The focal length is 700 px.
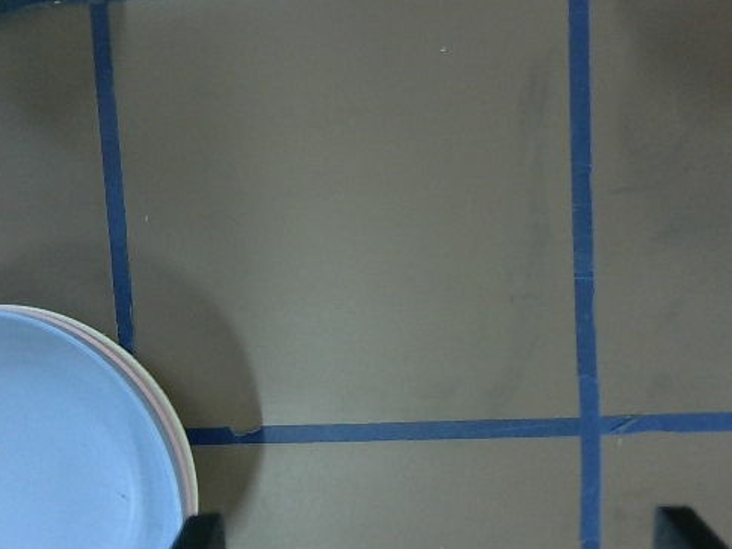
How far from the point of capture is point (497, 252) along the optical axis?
0.36 m

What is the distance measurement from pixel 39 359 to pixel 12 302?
1.49 inches

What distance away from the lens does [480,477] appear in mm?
369

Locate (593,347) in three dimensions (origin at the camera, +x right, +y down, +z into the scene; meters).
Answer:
(0.116, 0.037, 0.355)

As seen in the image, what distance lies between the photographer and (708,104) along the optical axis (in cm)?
33.6

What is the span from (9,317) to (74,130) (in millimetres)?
102

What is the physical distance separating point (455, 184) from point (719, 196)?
0.13m

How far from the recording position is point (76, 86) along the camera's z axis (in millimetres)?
371

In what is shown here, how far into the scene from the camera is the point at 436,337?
364 millimetres

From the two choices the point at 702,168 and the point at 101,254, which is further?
the point at 101,254

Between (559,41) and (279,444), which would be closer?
(559,41)

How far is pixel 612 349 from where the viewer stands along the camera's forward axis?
13.94 inches

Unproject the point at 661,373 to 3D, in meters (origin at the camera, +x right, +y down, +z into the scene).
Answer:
(0.150, 0.050, 0.352)

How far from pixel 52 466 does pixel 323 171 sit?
0.22 metres

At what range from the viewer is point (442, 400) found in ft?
1.20

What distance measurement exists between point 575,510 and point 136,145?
0.30 metres

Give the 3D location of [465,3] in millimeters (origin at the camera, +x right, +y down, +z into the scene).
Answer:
(49, -133, 344)

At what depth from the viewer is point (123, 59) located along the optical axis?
1.202ft

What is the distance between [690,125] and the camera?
1.108 ft

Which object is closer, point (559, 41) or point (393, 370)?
point (559, 41)

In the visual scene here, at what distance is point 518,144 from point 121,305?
0.739 ft
